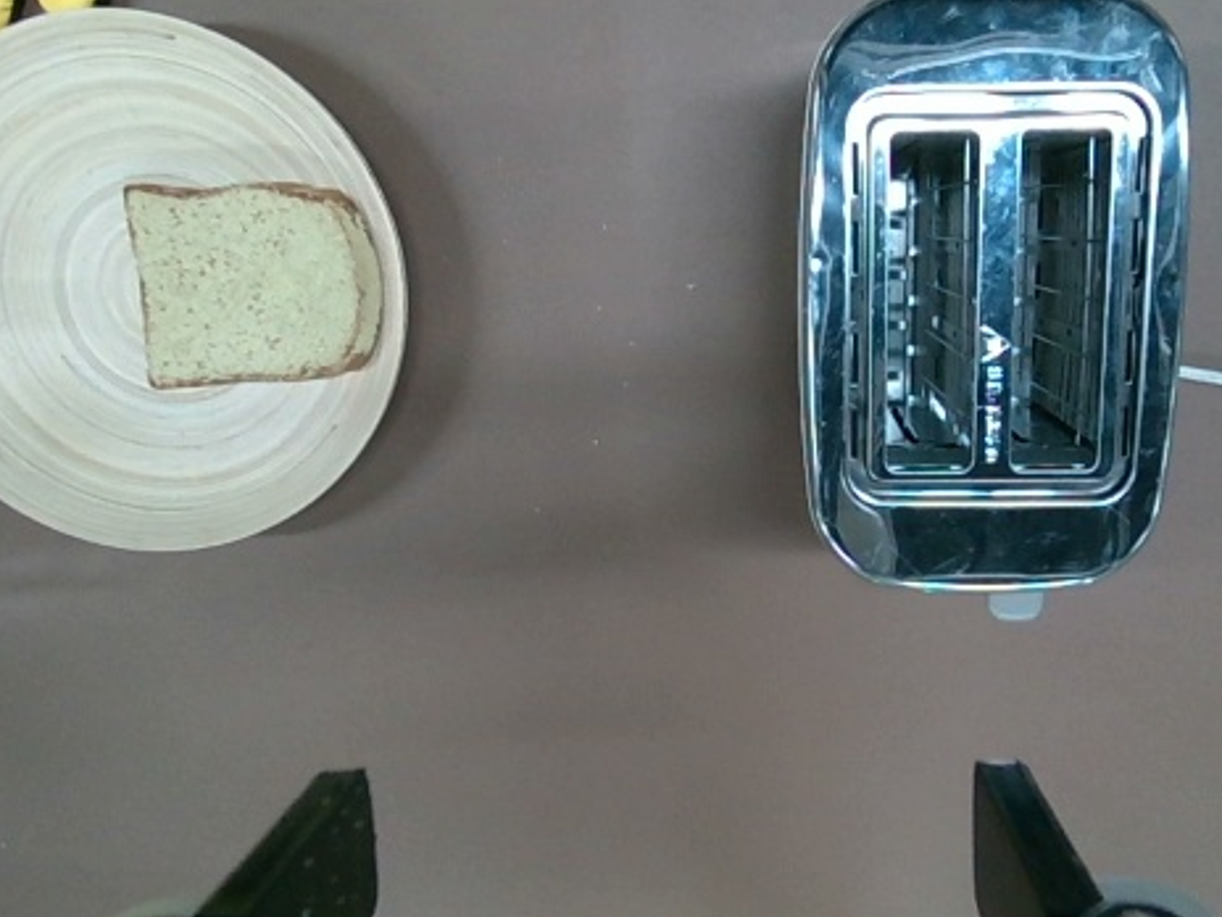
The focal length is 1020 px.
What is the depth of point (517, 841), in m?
0.664
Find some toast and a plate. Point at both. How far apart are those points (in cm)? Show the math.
Toast: pixel (256, 283), depth ≈ 57.4 cm
Plate: pixel (48, 412), depth ≈ 60.6 cm
Difference across the image ≈ 16.0 cm
Depth difference = 60.6 − 57.4 = 3.2 cm
Straight-line distance = √(difference across the image² + depth difference²) = √(16.0² + 3.2²) = 16.3 cm
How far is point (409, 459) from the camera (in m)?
0.625
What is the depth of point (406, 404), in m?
0.619
